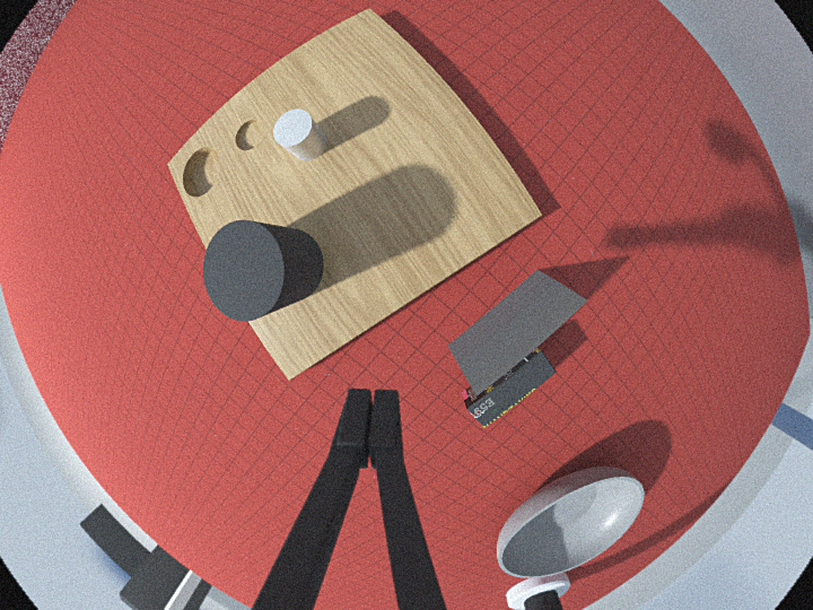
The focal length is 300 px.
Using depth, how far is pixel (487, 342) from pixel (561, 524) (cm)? 24.5
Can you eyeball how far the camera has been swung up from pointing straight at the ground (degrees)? 10
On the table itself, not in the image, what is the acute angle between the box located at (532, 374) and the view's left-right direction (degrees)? 41
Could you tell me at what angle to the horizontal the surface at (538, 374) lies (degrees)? 0
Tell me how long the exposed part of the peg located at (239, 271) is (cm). 5.7
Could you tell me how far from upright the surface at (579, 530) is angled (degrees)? 57
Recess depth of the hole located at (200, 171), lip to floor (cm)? 1.2
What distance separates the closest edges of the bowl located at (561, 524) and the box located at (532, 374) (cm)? 8.9
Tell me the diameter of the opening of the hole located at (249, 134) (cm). 2.4
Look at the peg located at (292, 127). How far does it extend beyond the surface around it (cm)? 2.9
